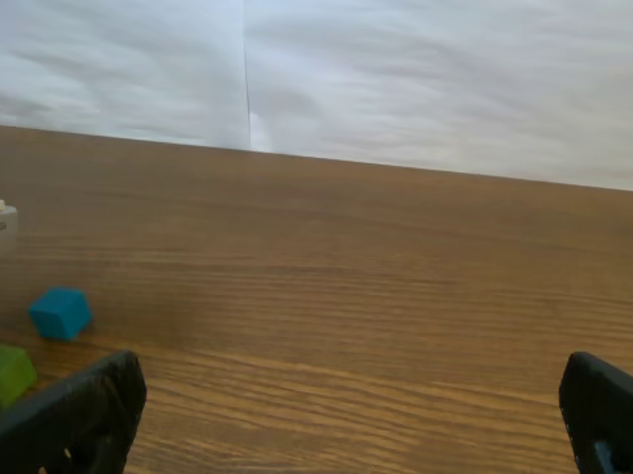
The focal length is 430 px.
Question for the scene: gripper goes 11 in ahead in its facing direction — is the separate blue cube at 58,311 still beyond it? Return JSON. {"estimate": false}
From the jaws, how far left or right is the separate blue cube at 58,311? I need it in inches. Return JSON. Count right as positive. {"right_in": -8.6}
